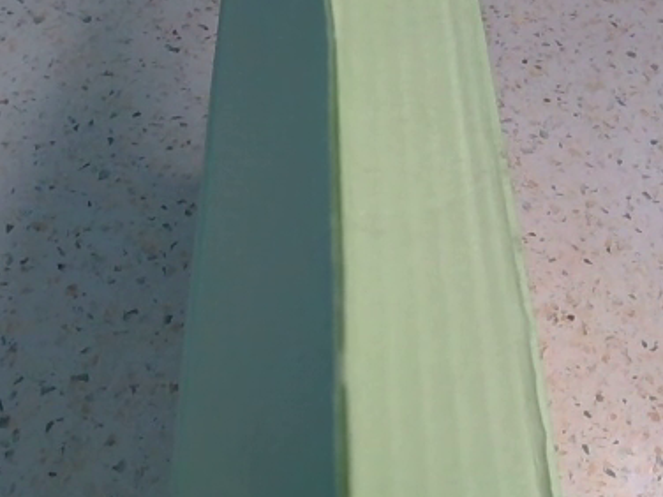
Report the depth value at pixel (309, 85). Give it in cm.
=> In camera coordinates, pixel (309, 85) has a depth of 8.5 centimeters.
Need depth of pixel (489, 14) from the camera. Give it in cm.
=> In this image, the depth of pixel (489, 14) is roughly 27.8 centimeters.
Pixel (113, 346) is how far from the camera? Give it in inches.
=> In this image, the depth of pixel (113, 346) is roughly 7.4 inches.
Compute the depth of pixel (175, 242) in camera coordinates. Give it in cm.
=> From the lens, pixel (175, 242) is about 20.9 centimeters away.
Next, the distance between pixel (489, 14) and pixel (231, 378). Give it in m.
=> The estimated distance from pixel (231, 378) to pixel (489, 14) is 0.243 meters.
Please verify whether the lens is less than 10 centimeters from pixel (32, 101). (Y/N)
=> N
